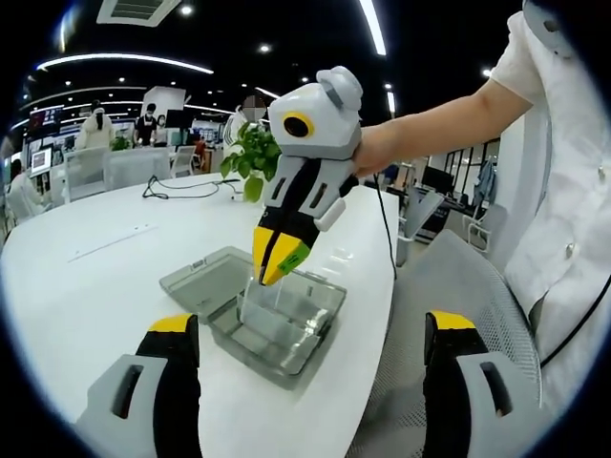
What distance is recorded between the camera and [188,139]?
2.942m

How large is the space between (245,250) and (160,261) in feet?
0.608

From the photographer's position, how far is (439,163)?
4510 mm

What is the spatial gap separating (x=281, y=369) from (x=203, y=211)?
55.7cm

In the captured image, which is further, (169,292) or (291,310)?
(291,310)

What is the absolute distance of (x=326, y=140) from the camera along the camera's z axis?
0.155 meters

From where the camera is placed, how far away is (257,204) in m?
0.724

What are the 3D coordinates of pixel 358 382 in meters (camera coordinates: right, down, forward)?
(0.056, 0.179, 0.178)

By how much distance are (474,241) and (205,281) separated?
8.655ft

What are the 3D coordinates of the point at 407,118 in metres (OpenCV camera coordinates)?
(0.125, -0.140, 0.209)

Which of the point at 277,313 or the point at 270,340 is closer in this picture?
the point at 270,340

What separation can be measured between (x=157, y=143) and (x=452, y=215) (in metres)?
5.111

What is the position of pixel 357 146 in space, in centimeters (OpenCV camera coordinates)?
(4.8, -8.3, 19.0)

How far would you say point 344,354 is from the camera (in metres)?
0.217

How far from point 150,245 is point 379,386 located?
487 mm

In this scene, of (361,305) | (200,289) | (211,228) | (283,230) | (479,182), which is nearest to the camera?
(283,230)

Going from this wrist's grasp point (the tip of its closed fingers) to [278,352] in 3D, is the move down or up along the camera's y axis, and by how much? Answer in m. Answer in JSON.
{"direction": "down", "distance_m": 0.091}

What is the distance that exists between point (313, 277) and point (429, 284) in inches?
7.67

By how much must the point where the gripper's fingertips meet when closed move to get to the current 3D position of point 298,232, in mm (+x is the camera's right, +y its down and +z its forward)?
(-13, -55, 45)

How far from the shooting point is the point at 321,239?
54.1cm

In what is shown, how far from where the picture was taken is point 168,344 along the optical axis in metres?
0.056

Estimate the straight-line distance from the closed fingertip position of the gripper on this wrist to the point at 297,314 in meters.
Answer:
0.172

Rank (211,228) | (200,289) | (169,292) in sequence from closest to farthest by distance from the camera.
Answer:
(169,292) < (200,289) < (211,228)

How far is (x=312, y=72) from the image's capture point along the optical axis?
341.1cm

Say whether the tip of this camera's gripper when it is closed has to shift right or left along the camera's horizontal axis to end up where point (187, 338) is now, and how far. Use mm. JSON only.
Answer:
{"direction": "left", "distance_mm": 58}

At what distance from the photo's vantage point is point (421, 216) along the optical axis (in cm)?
127.3

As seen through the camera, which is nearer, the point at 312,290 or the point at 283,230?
the point at 283,230
